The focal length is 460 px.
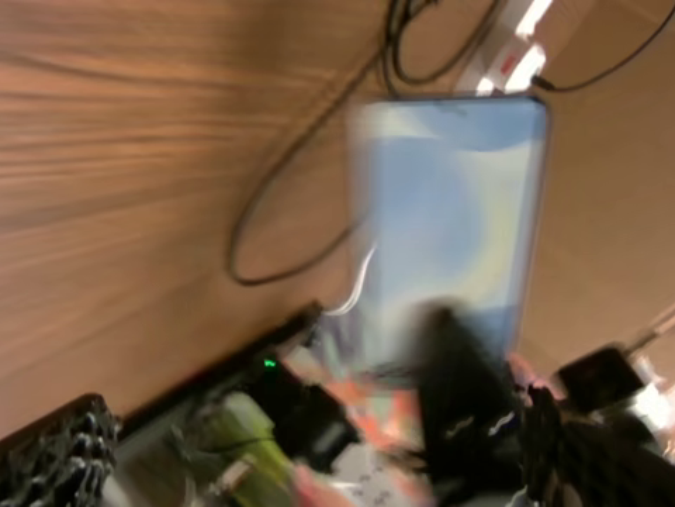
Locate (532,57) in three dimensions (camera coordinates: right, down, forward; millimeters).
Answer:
(191, -193, 453)

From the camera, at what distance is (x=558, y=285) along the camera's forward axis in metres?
0.90

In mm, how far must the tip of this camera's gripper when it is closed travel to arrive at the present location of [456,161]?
148

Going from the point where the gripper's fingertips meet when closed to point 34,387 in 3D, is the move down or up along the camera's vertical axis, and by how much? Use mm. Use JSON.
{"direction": "down", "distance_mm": 54}

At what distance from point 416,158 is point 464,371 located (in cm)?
11.4

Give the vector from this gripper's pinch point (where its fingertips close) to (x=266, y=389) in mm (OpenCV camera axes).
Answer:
(-81, 129, 450)

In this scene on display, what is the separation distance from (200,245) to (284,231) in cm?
11.2

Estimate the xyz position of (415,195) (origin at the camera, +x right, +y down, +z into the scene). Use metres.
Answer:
(0.036, -0.027, 0.212)

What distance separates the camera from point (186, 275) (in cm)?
34.0

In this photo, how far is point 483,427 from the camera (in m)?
0.24

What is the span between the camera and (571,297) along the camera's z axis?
0.89 meters

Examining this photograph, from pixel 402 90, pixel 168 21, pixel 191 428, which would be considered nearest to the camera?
pixel 168 21

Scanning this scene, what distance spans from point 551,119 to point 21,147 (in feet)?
2.80

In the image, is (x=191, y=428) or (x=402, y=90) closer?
(x=402, y=90)

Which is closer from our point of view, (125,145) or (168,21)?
(168,21)

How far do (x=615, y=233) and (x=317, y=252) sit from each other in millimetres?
591

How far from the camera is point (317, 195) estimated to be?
1.386ft

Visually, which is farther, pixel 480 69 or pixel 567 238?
pixel 567 238

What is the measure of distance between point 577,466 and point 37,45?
7.67 inches

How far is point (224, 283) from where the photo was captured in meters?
0.40

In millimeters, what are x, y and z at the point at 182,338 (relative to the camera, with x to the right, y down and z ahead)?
(-143, 78, 415)

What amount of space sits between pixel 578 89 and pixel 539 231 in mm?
260

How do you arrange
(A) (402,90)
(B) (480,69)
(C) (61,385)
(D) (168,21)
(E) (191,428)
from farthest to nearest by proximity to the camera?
1. (E) (191,428)
2. (B) (480,69)
3. (A) (402,90)
4. (C) (61,385)
5. (D) (168,21)

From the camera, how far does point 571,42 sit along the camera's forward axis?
787mm

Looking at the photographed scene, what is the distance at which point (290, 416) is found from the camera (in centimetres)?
52.1

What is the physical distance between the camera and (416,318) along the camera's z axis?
0.790 feet

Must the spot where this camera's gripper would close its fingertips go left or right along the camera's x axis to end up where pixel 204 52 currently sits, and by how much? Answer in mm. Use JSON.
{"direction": "left", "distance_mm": 58}
